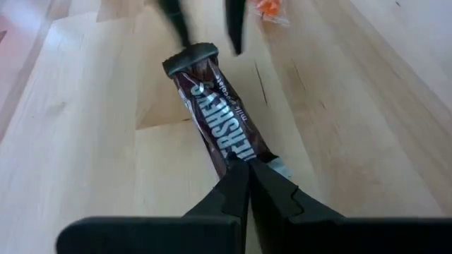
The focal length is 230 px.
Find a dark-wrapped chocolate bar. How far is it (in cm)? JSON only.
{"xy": [228, 130], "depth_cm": 11.0}
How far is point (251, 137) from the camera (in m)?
0.108
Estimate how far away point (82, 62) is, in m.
0.164
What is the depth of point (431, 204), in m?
0.090
